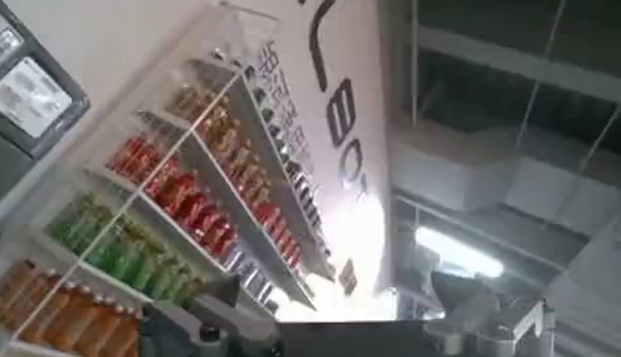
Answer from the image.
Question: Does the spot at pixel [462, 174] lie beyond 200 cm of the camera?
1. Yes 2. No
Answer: 1

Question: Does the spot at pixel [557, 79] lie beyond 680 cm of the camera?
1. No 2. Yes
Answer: 1

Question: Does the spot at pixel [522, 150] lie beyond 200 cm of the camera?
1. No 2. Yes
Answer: 2

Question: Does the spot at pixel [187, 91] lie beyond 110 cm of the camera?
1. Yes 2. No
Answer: 1

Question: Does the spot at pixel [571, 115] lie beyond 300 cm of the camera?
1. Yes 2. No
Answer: 1

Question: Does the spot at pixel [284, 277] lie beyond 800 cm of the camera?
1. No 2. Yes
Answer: 1

